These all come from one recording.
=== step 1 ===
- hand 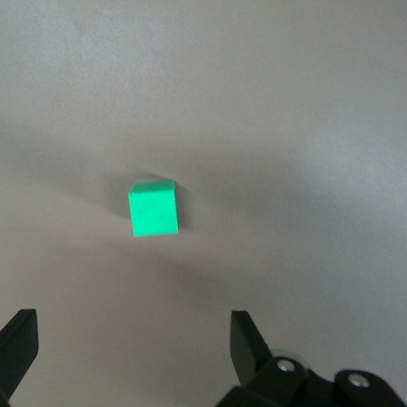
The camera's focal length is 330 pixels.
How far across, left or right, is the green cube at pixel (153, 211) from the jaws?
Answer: 9 mm to the right
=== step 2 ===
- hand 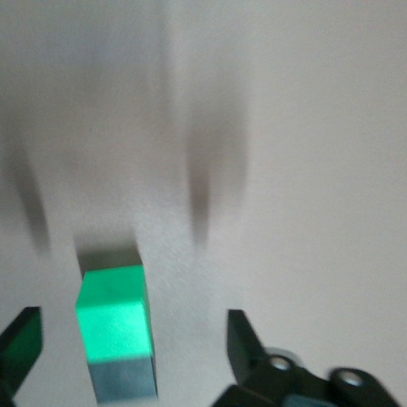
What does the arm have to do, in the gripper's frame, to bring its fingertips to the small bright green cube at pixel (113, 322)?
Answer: 11 mm to the left; 5 mm up; 1 mm back
